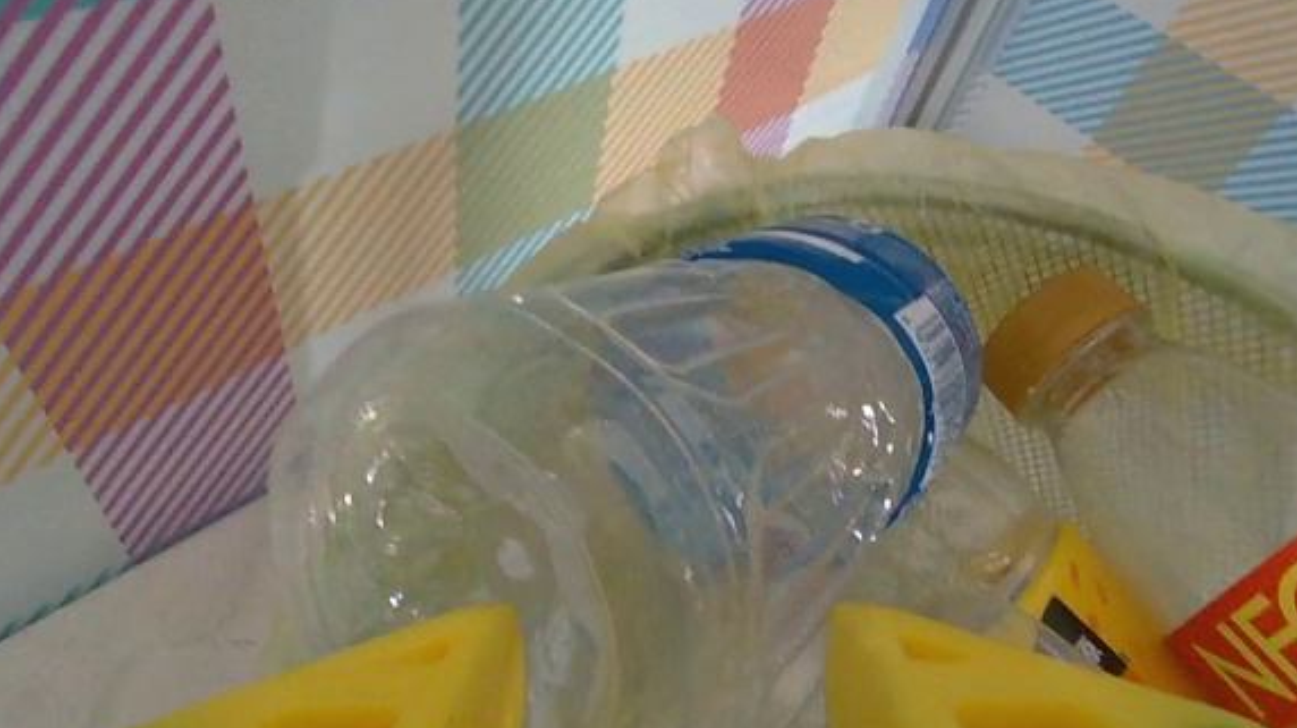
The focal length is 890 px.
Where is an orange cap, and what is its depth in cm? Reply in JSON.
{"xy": [1080, 300], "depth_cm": 21.4}
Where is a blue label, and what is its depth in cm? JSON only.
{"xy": [869, 264], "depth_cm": 16.1}
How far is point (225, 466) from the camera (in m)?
0.40
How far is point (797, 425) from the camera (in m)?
0.14
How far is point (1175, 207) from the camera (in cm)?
21.8
